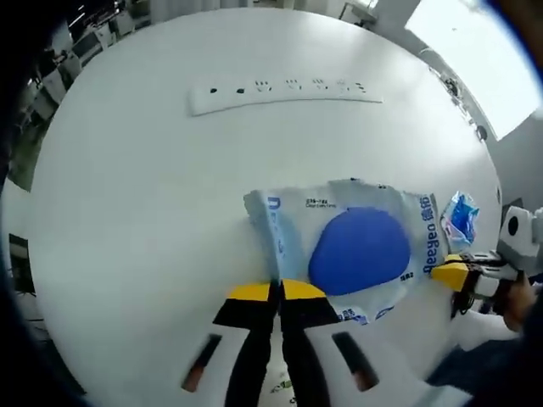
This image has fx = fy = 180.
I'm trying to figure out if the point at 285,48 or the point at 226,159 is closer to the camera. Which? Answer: The point at 226,159.
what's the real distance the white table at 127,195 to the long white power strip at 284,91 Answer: 8.4 inches.
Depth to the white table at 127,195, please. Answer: 5.1 inches.
